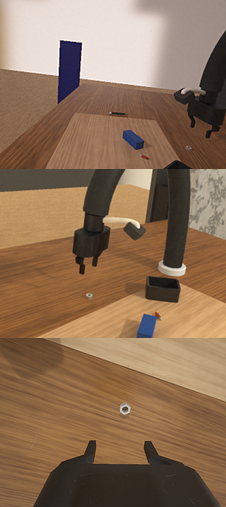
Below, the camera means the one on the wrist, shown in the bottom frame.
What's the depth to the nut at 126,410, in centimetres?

~20.9 cm

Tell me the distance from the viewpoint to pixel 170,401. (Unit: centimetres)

~20.7 cm

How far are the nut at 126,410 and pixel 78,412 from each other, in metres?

~0.079 m

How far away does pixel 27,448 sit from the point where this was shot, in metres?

~0.250 m

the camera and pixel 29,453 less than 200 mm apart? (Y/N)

N

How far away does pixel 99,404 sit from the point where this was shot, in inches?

~8.1 in

